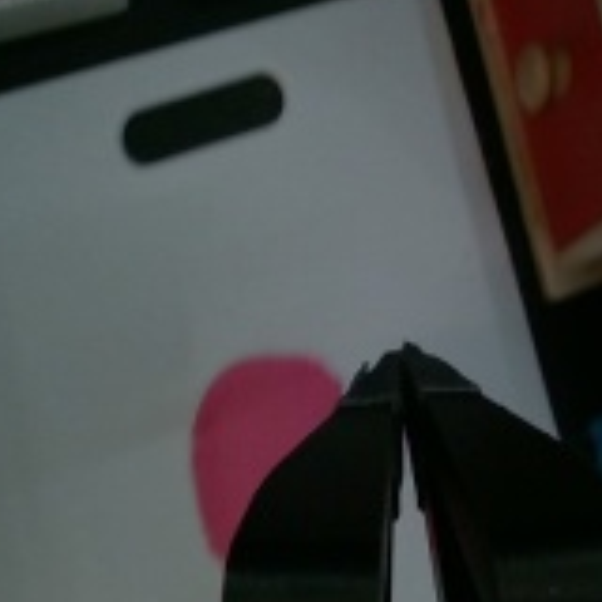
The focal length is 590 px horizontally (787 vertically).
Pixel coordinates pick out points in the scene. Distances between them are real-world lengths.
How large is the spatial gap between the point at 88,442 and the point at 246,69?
0.168 metres

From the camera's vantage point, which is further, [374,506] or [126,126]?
[126,126]

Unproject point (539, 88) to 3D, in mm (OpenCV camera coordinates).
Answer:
(121, -81, 288)

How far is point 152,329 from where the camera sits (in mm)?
305

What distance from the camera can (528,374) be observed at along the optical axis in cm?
31.4

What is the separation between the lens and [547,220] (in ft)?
1.023

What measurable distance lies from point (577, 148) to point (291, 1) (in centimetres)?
17.1

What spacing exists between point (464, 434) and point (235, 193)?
241 millimetres

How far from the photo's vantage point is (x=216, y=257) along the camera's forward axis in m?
0.314

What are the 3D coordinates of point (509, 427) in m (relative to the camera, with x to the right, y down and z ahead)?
(0.035, 0.016, 0.095)

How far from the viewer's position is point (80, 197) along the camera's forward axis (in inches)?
12.38

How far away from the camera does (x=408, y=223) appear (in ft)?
1.066

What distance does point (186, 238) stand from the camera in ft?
1.031

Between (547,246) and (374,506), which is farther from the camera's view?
(547,246)

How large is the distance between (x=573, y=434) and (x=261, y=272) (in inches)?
7.22

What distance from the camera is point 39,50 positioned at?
32.6 centimetres

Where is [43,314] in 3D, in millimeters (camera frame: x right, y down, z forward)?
(-125, 5, 303)

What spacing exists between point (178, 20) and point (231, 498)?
0.644 ft

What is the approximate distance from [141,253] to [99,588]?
12.2cm

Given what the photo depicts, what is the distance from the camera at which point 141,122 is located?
32.3 cm

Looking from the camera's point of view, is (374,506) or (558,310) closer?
(374,506)
